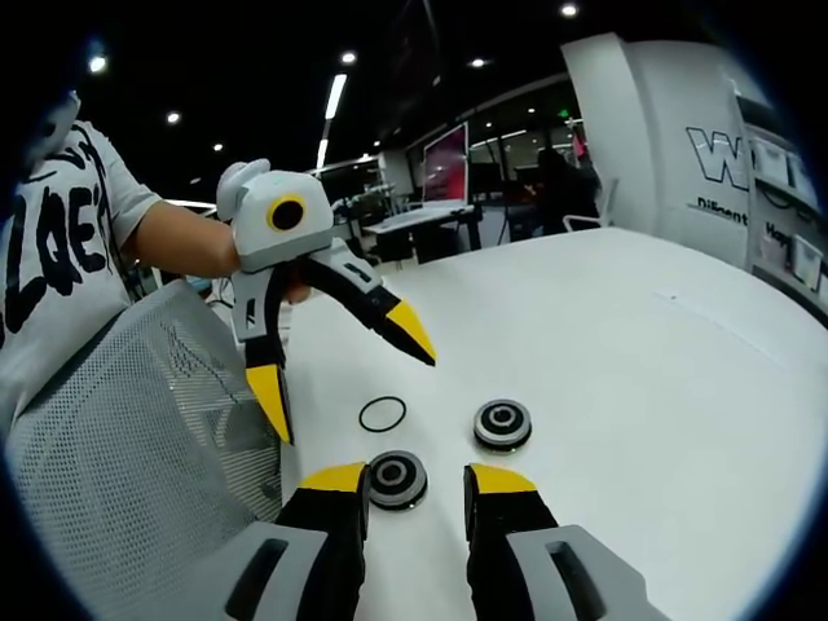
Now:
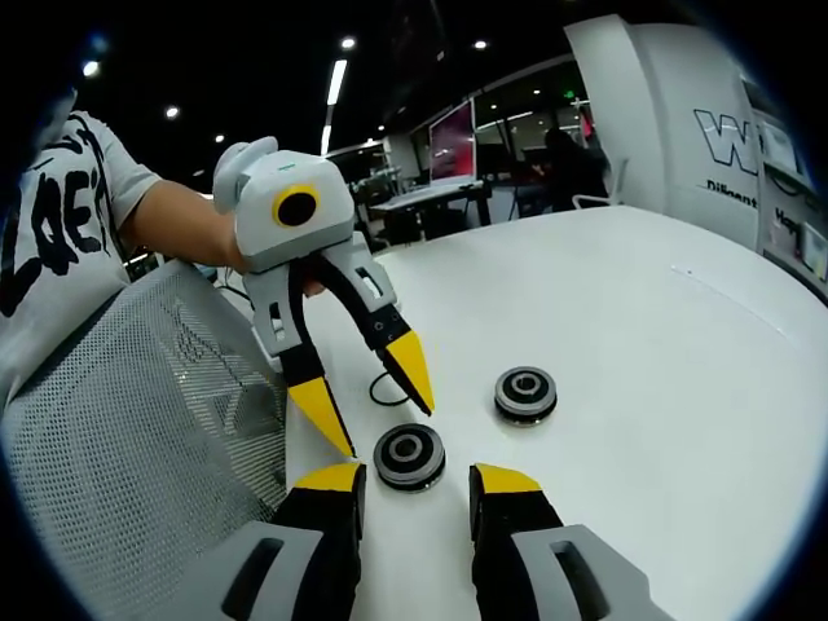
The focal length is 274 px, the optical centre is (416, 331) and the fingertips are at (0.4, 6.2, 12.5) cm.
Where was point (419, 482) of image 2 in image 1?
[404, 503]
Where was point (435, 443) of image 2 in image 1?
[418, 468]
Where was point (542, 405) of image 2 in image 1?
[517, 436]
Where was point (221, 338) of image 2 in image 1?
[214, 355]
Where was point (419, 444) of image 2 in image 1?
[404, 469]
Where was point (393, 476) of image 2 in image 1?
[381, 498]
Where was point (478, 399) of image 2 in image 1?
[458, 428]
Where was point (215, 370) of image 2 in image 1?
[208, 385]
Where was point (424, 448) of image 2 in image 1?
[408, 473]
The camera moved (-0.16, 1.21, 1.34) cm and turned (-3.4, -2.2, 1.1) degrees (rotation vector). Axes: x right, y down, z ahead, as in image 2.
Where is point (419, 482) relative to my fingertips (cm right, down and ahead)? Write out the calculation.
Match in image 1: (404, 503)
Lens distortion: too large to triangulate
Depth ~ 13.3 cm
Right of the camera ~ 0.2 cm
Down from the camera ~ 8.2 cm
From the fingertips = (right, down, depth) - fingertips = (0.2, 8.2, 13.3) - (0.4, 6.2, 12.5) = (-0.2, 2.0, 0.8) cm
Between the fingers? no
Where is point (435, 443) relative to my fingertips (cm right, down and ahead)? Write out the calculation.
Match in image 1: (418, 468)
Lens distortion: small
With the camera's turn undone = (418, 468) rotated by (3.4, 2.2, -1.1) degrees = (431, 448)
Disparity in y = 448 - 443 = 5 px, too small to triangulate
Depth ~ 14.7 cm
Right of the camera ~ 1.1 cm
Down from the camera ~ 6.4 cm
From the fingertips = (right, down, depth) - fingertips = (1.1, 6.4, 14.7) - (0.4, 6.2, 12.5) = (0.7, 0.2, 2.2) cm
Between the fingers? no
